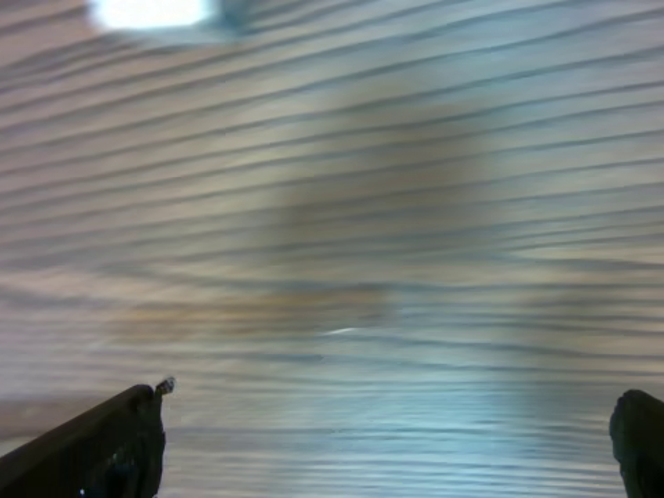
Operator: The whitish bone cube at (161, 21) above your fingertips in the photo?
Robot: yes
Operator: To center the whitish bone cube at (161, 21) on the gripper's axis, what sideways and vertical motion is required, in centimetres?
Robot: 6.6cm left, 7.7cm up
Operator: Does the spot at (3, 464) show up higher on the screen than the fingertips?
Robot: no
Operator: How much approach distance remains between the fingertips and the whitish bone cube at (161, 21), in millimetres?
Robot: 67mm
